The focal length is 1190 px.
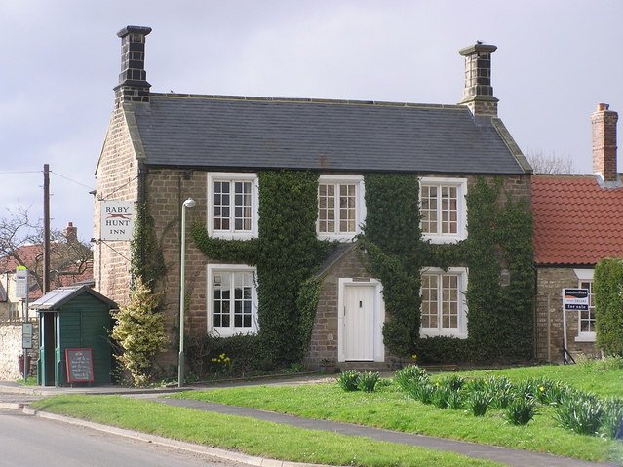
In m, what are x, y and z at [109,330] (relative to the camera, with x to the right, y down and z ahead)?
(-5.79, 2.77, 34.03)

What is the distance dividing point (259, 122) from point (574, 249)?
1041cm

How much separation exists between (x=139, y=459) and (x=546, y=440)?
5635 mm

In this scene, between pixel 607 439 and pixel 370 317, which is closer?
pixel 607 439

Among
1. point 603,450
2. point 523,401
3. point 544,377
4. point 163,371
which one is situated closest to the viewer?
point 603,450

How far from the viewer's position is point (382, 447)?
1625cm

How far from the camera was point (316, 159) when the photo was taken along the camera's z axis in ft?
115

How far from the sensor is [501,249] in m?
35.8

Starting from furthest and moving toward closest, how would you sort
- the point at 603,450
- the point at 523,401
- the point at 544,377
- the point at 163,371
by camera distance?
the point at 163,371 → the point at 544,377 → the point at 523,401 → the point at 603,450

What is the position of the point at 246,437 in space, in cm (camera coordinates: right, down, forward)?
(-97, 301, 1753)

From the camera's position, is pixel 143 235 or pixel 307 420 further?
pixel 143 235

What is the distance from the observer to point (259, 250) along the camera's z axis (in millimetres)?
34032

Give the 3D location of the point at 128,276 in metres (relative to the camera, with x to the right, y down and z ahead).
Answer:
(-5.26, 1.23, 34.03)

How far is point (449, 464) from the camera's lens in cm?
1457

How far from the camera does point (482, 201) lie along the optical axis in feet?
117

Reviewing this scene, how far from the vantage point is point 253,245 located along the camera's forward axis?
1337 inches

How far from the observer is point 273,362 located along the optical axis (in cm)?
3391

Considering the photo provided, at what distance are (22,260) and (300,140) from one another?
116 feet

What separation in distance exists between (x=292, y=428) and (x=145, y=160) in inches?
622

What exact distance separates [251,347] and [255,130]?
6.65 m

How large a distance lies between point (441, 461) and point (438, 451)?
1.11 metres

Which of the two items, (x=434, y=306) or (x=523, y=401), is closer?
(x=523, y=401)

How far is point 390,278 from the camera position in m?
33.9
